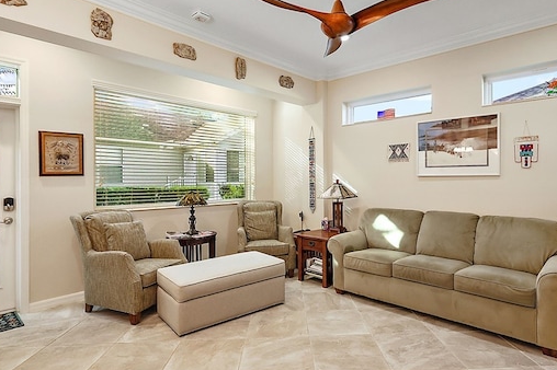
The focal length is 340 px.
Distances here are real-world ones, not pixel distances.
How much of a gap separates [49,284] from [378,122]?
4.21m

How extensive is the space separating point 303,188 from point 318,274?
4.64ft

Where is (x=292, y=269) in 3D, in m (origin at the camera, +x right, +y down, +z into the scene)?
(0.20, 1.17, 4.60)

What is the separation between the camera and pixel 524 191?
125 inches

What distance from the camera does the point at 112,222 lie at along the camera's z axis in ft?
12.4

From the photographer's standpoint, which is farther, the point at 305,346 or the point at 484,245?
the point at 484,245

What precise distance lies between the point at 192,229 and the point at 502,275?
3463 millimetres

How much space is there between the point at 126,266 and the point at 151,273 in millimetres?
248

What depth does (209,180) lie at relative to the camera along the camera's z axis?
5.09 m

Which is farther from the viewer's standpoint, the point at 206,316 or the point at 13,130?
the point at 13,130

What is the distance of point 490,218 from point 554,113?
3.75 ft

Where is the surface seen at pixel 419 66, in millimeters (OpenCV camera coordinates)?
(1709, -1438, 3952)

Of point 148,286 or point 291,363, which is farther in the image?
point 148,286

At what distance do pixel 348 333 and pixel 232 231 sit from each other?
2.76 m

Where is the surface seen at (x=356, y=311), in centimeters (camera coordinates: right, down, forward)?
(80, 129, 335)

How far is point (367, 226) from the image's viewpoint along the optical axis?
4.16 m

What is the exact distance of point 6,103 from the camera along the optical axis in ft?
11.2

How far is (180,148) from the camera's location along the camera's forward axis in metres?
4.76

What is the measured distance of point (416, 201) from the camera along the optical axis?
4.00 m

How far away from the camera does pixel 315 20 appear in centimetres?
319

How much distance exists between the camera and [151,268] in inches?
136

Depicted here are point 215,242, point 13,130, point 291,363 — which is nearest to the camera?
point 291,363

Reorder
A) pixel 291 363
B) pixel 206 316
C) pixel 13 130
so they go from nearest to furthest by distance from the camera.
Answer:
pixel 291 363, pixel 206 316, pixel 13 130
